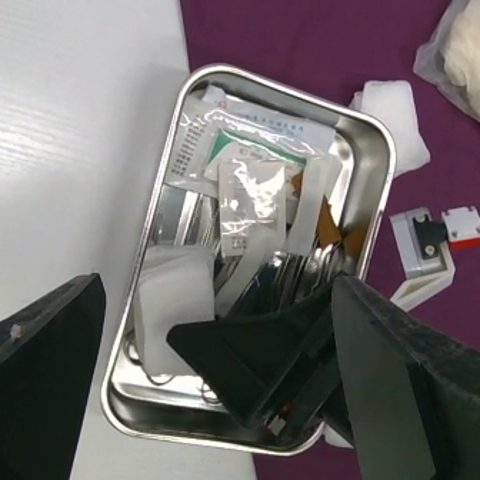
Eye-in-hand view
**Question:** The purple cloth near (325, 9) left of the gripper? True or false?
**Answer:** false

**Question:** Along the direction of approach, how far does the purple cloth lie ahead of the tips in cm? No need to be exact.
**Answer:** 30

